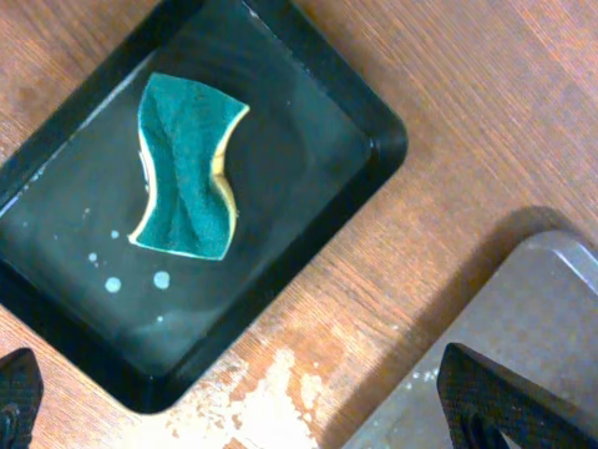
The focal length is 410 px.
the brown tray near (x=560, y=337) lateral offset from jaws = Right: 28 centimetres.
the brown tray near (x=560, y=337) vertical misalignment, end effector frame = Down: 17 centimetres.
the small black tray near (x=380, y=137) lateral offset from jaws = Right: 10 centimetres.
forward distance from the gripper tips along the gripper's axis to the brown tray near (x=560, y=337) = 21 centimetres.
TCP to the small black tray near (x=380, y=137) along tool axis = 23 centimetres.
